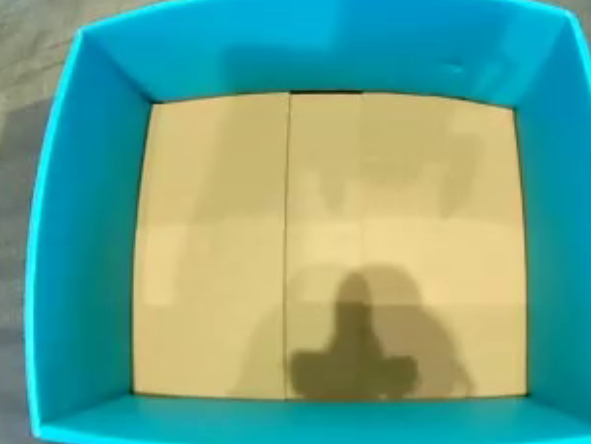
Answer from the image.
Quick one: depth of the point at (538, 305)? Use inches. Roughly 11.5 inches.
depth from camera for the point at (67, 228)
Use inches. Close to 10.9 inches.
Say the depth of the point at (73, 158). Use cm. The depth is 28.5 centimeters.
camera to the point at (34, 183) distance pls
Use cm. Depth: 41.5 centimeters.
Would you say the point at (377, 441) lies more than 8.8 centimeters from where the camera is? yes
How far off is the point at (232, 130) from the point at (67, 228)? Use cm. I'd say 17.5 centimeters.
